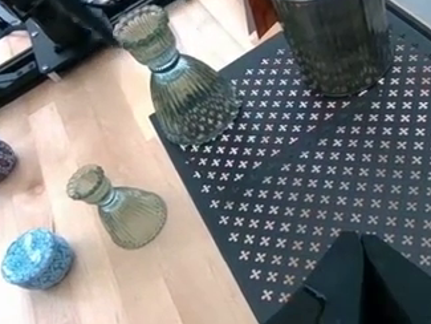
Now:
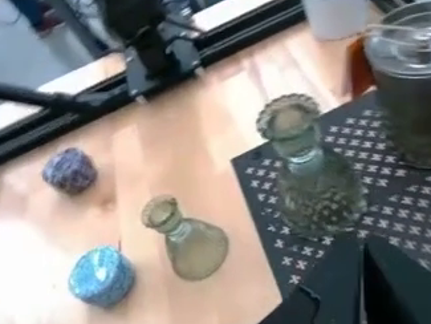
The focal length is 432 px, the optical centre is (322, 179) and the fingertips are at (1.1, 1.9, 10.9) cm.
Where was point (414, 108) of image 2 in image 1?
[317, 34]
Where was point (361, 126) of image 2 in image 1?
[276, 65]
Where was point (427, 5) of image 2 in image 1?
out of view
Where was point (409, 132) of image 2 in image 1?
[317, 61]
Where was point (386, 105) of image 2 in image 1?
[292, 36]
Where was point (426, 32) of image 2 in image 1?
out of view
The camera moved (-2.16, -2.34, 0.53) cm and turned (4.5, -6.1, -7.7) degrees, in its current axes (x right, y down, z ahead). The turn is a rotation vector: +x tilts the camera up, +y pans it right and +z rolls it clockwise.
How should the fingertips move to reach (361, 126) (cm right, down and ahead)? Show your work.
In image 1: (276, 65)
Lens distortion: small
With the camera's turn undone = (276, 65) rotated by (-4.5, 6.1, 7.7) degrees = (336, 99)
Disparity in y = 99 - 126 = -27 px
Pixels from centre = 99 - 179 = -80 px
Depth = (focal length * move down - pixels from centre * move ahead) / disparity = (432 * (-2.34) - (-80) * 0.53) / (-27) = (-1010.88 - (-42.4)) / (-27) = -968.48 / (-27) = 35.9 cm
Right of the camera = (x - centre x) * depth / focal length = (361 - 322) * 35.9 / 432 = 3.2 cm
Down from the camera = (y - centre y) * depth / focal length = (126 - 179) * 35.9 / 432 = -4.4 cm
From the fingertips = (right, down, depth) - fingertips = (3.2, -4.4, 35.9) - (1.1, 1.9, 10.9) = (2.1, -6.3, 25.0) cm
Is that point where the fingertips would close? no
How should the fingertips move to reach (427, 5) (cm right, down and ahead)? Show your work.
In image 1: out of view, so can't triangulate
Estimated depth ≈ 29.0 cm
Right of the camera = (x - centre x) * depth / focal length = (427 - 322) * 29.0 / 432 = 7.0 cm
Down from the camera = (y - centre y) * depth / focal length = (5 - 179) * 29.0 / 432 = -11.7 cm
From the fingertips = (right, down, depth) - fingertips = (7.0, -11.7, 29.0) - (1.1, 1.9, 10.9) = (5.9, -13.6, 18.1) cm
Is that point where the fingertips would close? no
